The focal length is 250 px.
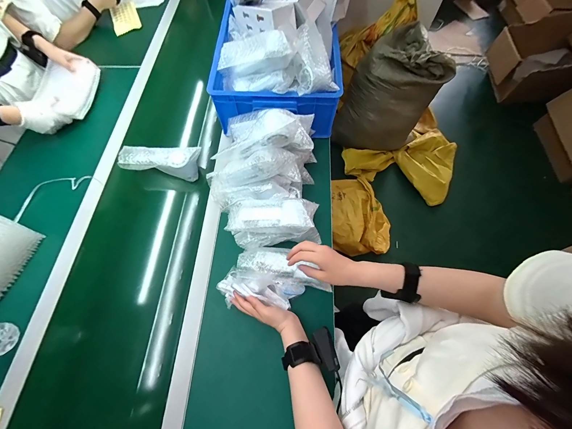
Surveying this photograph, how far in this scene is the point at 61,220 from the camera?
67.6cm

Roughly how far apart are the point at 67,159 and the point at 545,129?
252.2 cm

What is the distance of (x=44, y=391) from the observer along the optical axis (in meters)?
0.55

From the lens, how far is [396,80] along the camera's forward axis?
1.22 m

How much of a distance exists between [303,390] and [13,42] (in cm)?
125.7

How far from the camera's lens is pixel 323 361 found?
43.5 centimetres

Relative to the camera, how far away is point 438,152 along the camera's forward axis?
1564 mm

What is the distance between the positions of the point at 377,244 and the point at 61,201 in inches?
49.08

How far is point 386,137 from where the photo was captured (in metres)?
1.58

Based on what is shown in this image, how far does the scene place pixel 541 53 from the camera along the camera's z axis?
5.431 feet

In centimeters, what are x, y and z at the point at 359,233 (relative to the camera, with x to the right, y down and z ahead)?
(35.7, 9.4, 120.5)

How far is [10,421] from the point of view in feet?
1.59

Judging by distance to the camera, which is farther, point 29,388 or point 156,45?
point 156,45

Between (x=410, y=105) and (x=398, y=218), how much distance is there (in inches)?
25.05

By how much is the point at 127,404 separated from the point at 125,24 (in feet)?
4.58

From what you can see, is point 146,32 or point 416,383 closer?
point 416,383

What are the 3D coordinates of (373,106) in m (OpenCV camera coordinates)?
(0.483, -0.593, 1.363)

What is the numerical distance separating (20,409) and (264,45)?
94.0cm

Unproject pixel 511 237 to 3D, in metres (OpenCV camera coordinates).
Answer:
(1.306, 0.133, 1.437)

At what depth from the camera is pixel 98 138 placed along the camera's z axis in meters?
0.78

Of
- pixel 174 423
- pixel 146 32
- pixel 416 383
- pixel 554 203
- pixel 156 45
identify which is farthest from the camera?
pixel 554 203

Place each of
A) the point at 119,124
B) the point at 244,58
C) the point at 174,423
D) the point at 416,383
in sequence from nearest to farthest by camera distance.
the point at 416,383 → the point at 174,423 → the point at 244,58 → the point at 119,124

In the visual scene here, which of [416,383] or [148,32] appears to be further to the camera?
[148,32]
